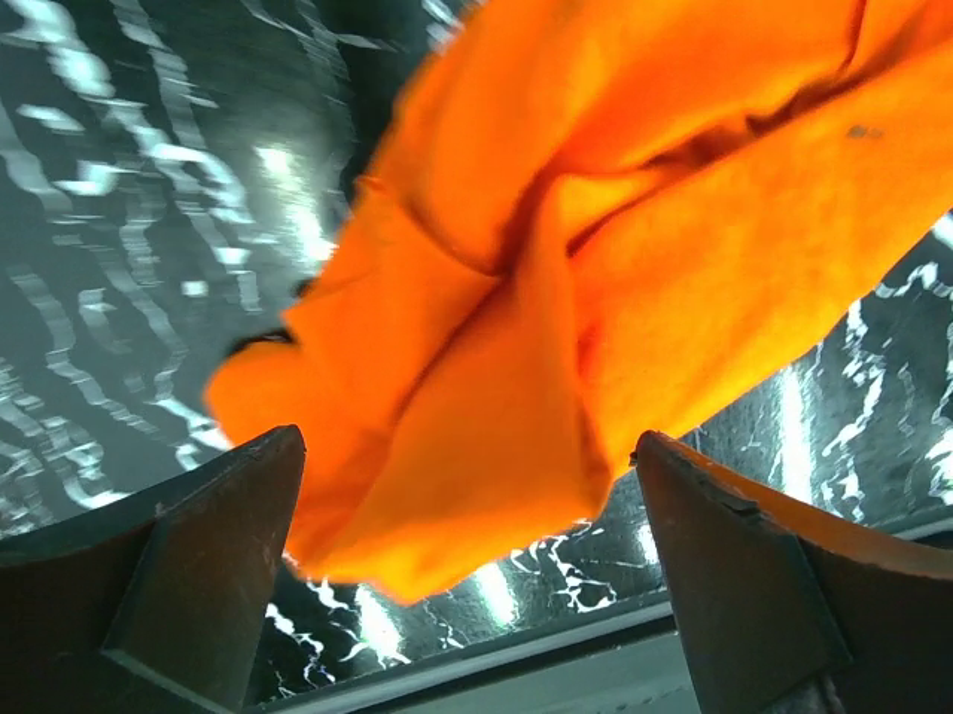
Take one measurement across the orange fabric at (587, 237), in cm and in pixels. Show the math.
Actual size ≈ 14.6 cm
Opposite edges: (444, 54), (720, 407)
Size in the image = sqrt((720 - 444)^2 + (407 - 54)^2) = 448 px
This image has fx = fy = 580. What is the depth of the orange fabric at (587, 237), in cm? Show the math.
Depth = focal length * actual size / size in the image = 580 * 14.6 / 448 = 18.9 cm
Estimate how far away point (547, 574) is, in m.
0.323
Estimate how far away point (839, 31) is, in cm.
18.4
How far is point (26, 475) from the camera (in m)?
0.256
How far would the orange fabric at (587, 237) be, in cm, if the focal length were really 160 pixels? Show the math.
Depth = focal length * actual size / size in the image = 160 * 14.6 / 448 = 5.2 cm
